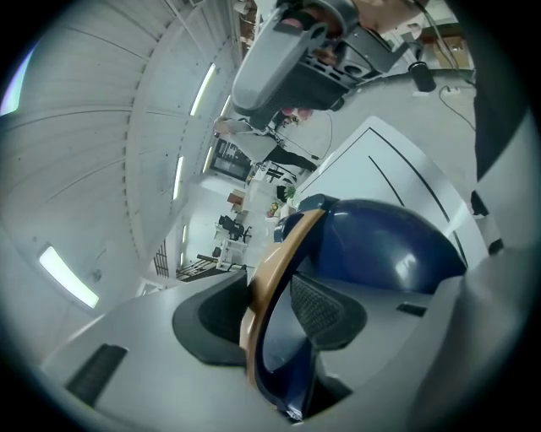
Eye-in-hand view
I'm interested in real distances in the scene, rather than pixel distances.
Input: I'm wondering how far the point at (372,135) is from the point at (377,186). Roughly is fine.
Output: 0.2m
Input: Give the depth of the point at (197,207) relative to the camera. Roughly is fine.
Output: 4.7m
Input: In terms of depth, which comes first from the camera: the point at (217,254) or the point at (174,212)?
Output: The point at (217,254)
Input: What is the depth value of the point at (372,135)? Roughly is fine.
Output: 0.3m
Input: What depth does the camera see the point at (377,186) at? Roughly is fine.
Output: 0.3m
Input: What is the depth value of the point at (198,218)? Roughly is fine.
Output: 4.9m
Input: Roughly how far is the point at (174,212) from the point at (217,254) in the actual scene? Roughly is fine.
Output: 2.4m
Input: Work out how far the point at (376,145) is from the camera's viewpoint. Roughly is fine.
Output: 0.3m
